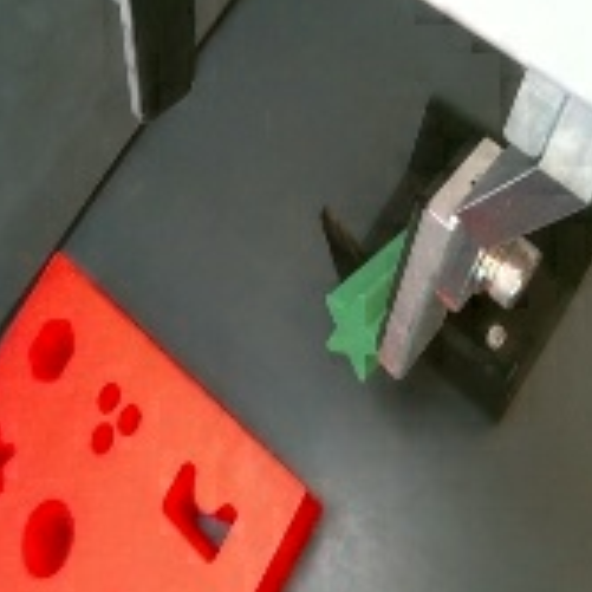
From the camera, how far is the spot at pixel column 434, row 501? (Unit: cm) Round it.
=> 34 cm
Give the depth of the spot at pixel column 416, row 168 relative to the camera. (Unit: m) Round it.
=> 0.39 m
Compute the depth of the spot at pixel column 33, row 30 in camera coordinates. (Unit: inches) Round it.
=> 17 in
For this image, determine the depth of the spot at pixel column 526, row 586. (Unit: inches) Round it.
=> 12 in
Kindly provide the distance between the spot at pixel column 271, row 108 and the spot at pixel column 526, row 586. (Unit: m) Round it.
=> 0.30 m
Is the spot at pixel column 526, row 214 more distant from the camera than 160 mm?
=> no
